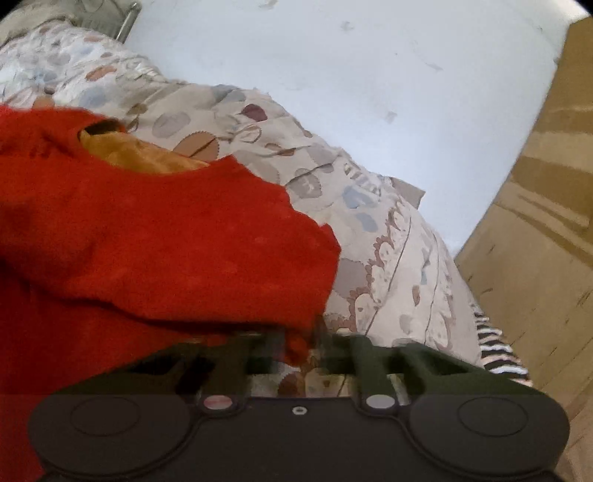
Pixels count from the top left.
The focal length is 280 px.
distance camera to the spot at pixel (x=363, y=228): 340 mm
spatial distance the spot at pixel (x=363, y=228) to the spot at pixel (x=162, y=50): 1609 mm
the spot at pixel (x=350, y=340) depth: 95 mm
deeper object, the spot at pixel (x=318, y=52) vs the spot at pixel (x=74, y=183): the spot at pixel (x=318, y=52)
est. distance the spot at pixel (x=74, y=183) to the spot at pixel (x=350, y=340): 210 mm
